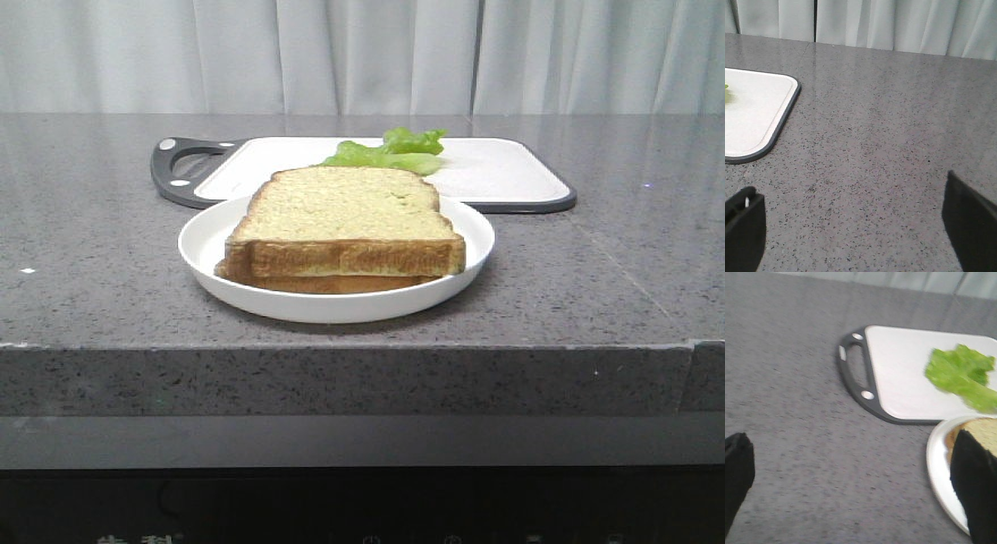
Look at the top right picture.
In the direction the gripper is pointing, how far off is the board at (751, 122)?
~29.6 cm

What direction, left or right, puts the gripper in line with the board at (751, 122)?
left

